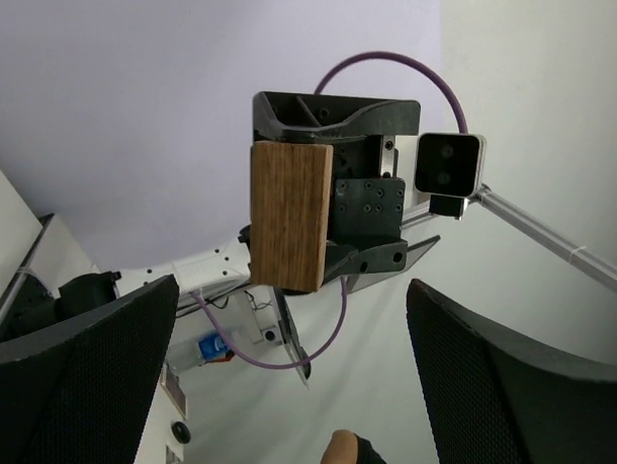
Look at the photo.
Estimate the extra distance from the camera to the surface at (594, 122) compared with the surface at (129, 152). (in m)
Around 0.492m
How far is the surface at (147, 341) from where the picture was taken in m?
Around 0.120m
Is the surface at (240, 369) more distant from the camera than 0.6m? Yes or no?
Yes
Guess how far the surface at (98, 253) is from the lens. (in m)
Around 0.816m
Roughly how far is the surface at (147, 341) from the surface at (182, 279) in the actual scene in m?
Around 0.498m
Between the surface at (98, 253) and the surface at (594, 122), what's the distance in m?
Around 1.446m
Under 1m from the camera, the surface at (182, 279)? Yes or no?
Yes
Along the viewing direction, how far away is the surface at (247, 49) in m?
Around 0.727m
